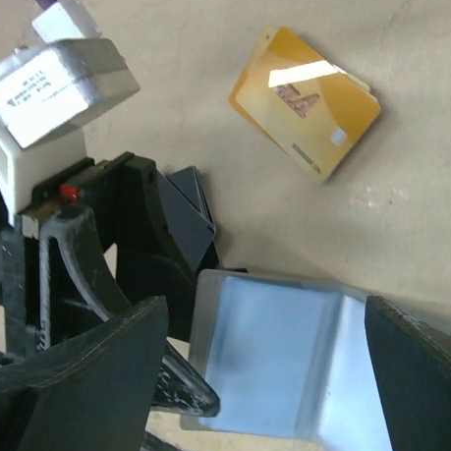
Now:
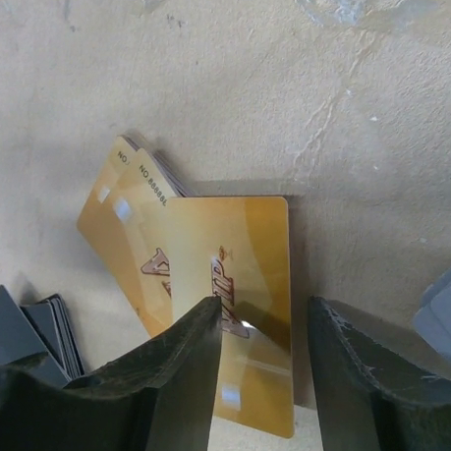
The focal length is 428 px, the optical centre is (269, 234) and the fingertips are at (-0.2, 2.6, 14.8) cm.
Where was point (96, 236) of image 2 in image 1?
[243, 97]
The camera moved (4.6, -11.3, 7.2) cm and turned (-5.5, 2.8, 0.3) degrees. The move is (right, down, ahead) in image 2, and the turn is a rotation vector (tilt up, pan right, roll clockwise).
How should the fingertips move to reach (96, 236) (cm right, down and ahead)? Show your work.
Same point in image 1: (243, 97)
Lens distortion: small
Corrected for the turn = (243, 97) rotated by (5.5, -2.8, -0.3) degrees = (220, 50)
Shift in y = 50 − 236 = -186 px
Pixels from centre = 50 − 234 = -184 px
Depth = (focal length × move down − pixels from centre × move ahead) / shift = (428 × (-11.3) − (-184) × 7.2) / (-186) = (-4836.4 − (-1324.8)) / (-186) = -3511.6 / (-186) = 18.9 cm
Right of the camera = (x − centre x) × depth / focal length = (96 − 269) × 18.9 / 428 = -7.6 cm
Down from the camera = (y − centre y) × depth / focal length = (236 − 234) × 18.9 / 428 = 0.1 cm
Offset = (right, down, depth) − fingertips = (-7.6, 0.1, 18.9) − (-0.2, 2.6, 14.8) = (-7.4, -2.5, 4.1) cm
Between the fingers? no
